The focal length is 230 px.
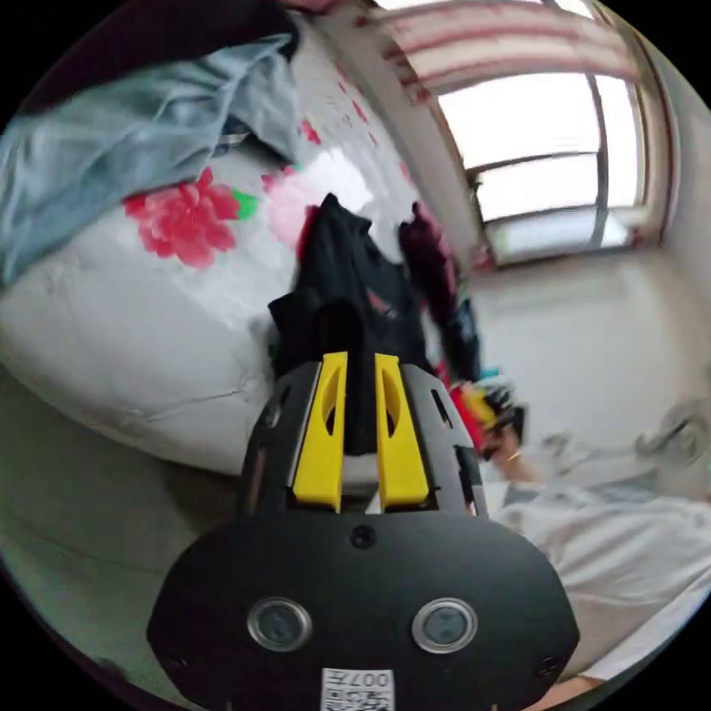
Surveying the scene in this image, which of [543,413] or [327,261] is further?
[543,413]

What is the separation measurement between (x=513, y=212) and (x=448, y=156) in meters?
0.84

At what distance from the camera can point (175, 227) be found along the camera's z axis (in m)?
0.16

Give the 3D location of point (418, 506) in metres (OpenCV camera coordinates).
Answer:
(0.018, 0.045, 0.060)

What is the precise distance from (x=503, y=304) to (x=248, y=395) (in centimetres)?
222.4

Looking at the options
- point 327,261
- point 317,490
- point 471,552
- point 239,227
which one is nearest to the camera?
point 471,552

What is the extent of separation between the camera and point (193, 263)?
0.17 m

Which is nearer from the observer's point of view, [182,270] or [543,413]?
[182,270]

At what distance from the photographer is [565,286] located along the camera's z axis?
58.11 inches

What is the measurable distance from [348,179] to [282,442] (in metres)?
0.62

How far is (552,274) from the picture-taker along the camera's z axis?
62.68 inches

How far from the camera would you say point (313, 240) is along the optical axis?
1.011ft

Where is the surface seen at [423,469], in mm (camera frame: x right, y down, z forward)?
(21, 36, 67)

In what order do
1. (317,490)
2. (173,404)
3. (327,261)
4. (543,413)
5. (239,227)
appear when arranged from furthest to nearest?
(543,413) → (327,261) → (239,227) → (173,404) → (317,490)

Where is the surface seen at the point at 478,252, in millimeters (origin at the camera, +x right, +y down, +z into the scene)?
(1147, -976, 1911)

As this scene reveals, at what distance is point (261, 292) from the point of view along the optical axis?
0.24 meters

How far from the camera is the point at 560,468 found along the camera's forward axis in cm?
105.8

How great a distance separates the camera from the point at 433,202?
1665 mm

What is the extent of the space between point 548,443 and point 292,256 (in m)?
1.80

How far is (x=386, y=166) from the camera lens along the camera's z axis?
2.781ft

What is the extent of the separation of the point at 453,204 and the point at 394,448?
2.19 meters

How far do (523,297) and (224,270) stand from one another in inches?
89.11

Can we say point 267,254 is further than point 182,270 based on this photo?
Yes
